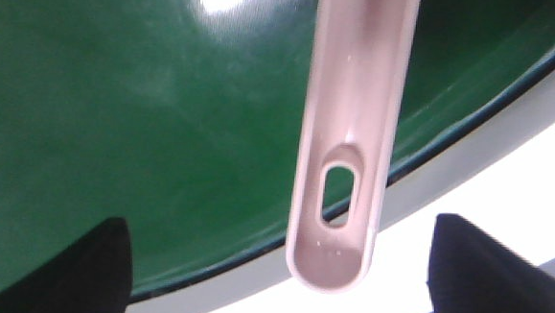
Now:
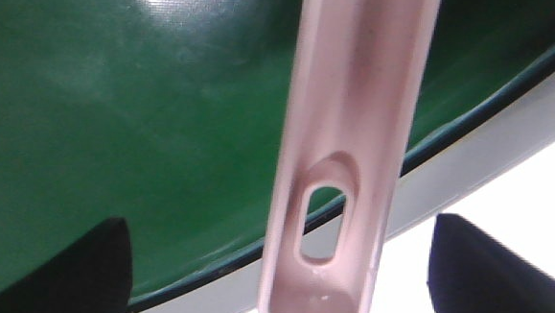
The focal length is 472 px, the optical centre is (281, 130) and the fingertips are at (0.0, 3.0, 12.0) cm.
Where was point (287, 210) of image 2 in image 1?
[306, 181]
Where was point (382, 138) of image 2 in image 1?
[379, 126]
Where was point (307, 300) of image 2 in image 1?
[324, 254]
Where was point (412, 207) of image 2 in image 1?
[418, 195]
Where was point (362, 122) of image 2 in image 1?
[362, 117]
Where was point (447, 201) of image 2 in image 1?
[449, 186]
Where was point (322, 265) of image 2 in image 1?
[337, 229]
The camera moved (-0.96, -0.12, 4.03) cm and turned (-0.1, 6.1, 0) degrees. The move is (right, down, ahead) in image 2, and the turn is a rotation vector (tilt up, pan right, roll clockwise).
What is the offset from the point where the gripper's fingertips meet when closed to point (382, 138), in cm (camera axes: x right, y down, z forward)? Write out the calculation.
In image 1: (379, 126)
Lens distortion: small
Corrected for the turn = (379, 126) rotated by (0.1, -6.1, 0) degrees = (328, 125)
Parallax in x = 328 - 382 = -54 px
Pixels from centre = 328 - 281 = 47 px
Depth = (focal length × move right - pixels from centre × move ahead) / parallax = (472 × (-0.96) - 47 × 4.03) / (-54) = (-453.12 - 189.41) / (-54) = -642.53 / (-54) = 11.9 cm
Right of the camera = (x - centre x) × depth / focal length = (382 - 281) × 11.9 / 472 = 2.5 cm
Down from the camera = (y - centre y) × depth / focal length = (138 - 130) × 11.9 / 472 = 0.2 cm
From the fingertips = (right, down, depth) - fingertips = (2.5, 0.2, 11.9) - (0.0, 3.0, 12.0) = (2.5, -2.8, -0.1) cm
If I closed now, would that point be between the fingertips? no
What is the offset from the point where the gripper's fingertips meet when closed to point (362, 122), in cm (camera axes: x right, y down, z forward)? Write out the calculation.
In image 1: (362, 117)
Lens distortion: small
Corrected for the turn = (362, 117) rotated by (0.1, -6.1, 0) degrees = (311, 116)
Parallax in x = 311 - 362 = -51 px
Pixels from centre = 311 - 281 = 30 px
Depth = (focal length × move right - pixels from centre × move ahead) / parallax = (472 × (-0.96) - 30 × 4.03) / (-51) = (-453.12 - 120.9) / (-51) = -574.02 / (-51) = 11.3 cm
Right of the camera = (x - centre x) × depth / focal length = (362 - 281) × 11.3 / 472 = 1.9 cm
Down from the camera = (y - centre y) × depth / focal length = (122 - 130) × 11.3 / 472 = -0.2 cm
From the fingertips = (right, down, depth) - fingertips = (1.9, -0.2, 11.3) - (0.0, 3.0, 12.0) = (1.9, -3.2, -0.7) cm
If I closed now, would that point be between the fingertips? no
